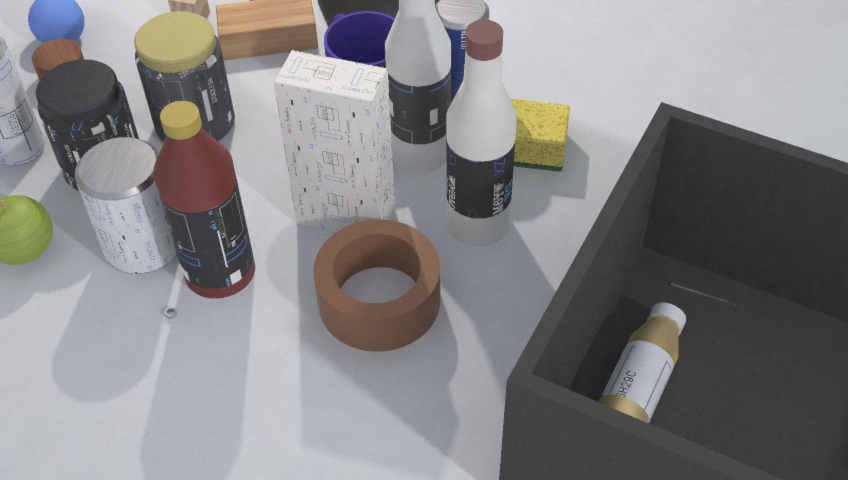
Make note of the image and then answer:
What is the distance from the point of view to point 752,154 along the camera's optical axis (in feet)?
2.886

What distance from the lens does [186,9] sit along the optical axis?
121.3 centimetres

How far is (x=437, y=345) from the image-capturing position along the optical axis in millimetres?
958

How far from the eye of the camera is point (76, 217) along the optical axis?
1.059 metres

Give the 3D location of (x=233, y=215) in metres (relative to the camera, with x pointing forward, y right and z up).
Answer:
(0.931, -0.161, 0.021)

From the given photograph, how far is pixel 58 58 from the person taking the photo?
3.789 feet

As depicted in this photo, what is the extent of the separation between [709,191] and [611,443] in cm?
29.2

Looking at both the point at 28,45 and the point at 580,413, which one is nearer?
the point at 580,413

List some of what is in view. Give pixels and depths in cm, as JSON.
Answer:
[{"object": "bottle", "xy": [646, 363], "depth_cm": 88.9}, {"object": "jar", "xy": [82, 111], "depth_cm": 99.3}]

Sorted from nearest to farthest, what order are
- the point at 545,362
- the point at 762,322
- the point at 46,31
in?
the point at 545,362 < the point at 762,322 < the point at 46,31

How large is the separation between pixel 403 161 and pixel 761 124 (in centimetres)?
36.8

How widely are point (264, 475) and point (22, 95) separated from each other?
45.1 cm

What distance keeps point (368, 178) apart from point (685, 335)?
0.308 metres

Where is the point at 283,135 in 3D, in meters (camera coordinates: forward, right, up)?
(0.957, -0.122, 0.091)

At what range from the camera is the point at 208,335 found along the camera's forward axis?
0.969 meters

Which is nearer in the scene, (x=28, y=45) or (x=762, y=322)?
(x=762, y=322)

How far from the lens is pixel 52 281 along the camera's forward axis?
1.010 m

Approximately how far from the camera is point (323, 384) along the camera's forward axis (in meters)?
0.935
